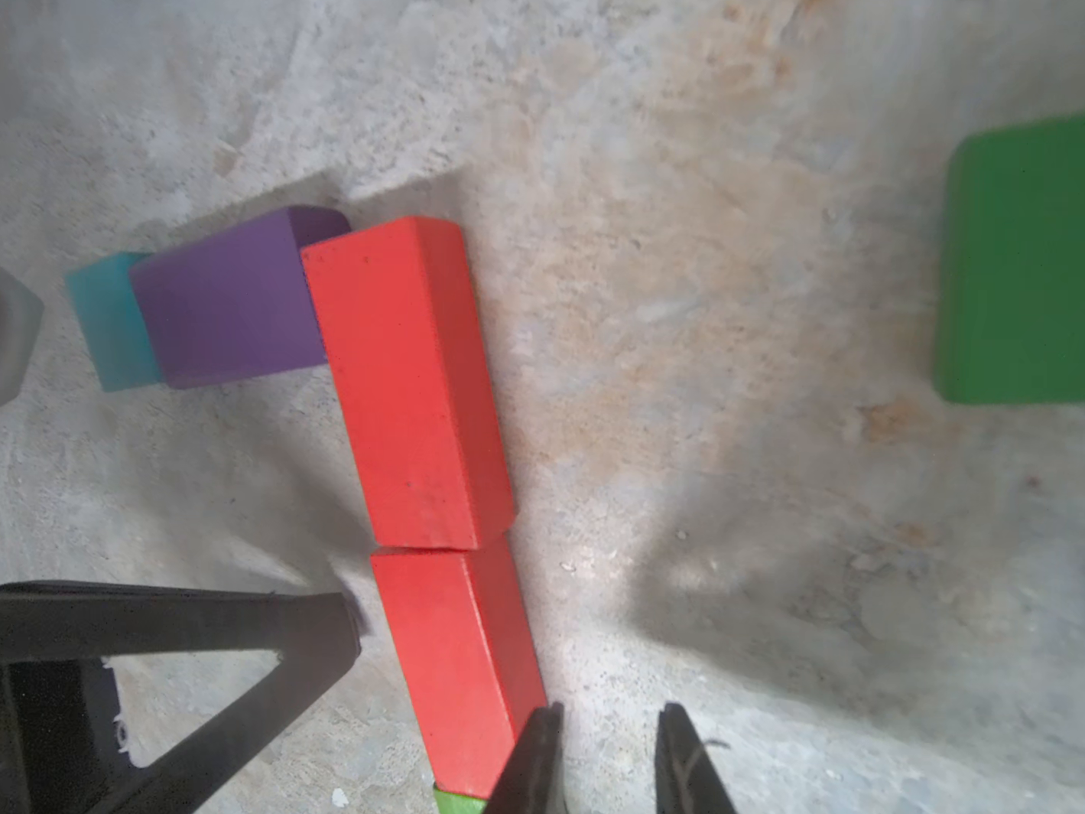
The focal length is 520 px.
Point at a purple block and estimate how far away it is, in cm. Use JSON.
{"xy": [222, 293], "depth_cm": 11.5}
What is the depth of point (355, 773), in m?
0.173
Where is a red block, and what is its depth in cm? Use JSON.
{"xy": [391, 274], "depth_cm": 9.7}
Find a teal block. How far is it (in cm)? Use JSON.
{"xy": [100, 289], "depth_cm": 13.3}
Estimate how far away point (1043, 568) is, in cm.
8.1
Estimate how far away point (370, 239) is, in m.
0.097
